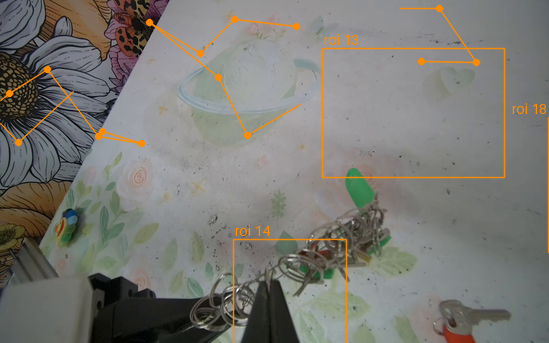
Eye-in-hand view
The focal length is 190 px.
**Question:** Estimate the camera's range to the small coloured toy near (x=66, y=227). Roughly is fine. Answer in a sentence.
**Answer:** From where the picture was taken, the small coloured toy near (x=66, y=227) is about 37 centimeters away.

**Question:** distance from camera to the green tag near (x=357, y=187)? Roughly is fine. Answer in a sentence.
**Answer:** The green tag near (x=357, y=187) has a depth from the camera of 24 centimeters.

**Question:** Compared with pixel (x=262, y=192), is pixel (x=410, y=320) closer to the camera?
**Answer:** yes

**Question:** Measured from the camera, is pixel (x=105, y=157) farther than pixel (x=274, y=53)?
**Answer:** yes

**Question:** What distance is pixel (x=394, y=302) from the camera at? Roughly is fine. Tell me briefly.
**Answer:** Pixel (x=394, y=302) has a depth from the camera of 21 centimeters.

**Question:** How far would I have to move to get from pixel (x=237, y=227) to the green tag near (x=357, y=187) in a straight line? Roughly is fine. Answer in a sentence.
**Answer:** A string stretched from pixel (x=237, y=227) to the green tag near (x=357, y=187) would measure 17 centimeters.

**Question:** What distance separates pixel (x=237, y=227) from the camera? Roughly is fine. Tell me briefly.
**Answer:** The camera is separated from pixel (x=237, y=227) by 28 centimeters.

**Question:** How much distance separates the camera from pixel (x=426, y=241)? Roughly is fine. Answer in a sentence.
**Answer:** From the viewpoint of this photo, pixel (x=426, y=241) is 21 centimeters away.

